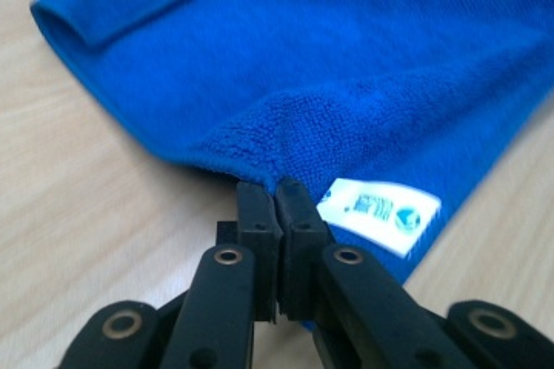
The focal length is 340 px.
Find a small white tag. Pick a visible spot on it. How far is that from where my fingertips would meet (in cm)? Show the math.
Where the fingertips would meet: pixel (261, 206), depth ≈ 11.4 cm
Small white tag: pixel (377, 212), depth ≈ 11.1 cm
Forward = object depth − fingertip depth = 11.1 − 11.4 = -0.3 cm
Right of the fingertips ≈ 3.9 cm
Down from the fingertips ≈ 0.2 cm
Straight-line distance = √(forward² + right² + down²) = √((-0.3)² + 3.9² + 0.2²) = 3.9 cm
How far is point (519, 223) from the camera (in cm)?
13.0
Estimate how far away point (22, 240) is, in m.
0.127
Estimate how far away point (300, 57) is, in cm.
16.9
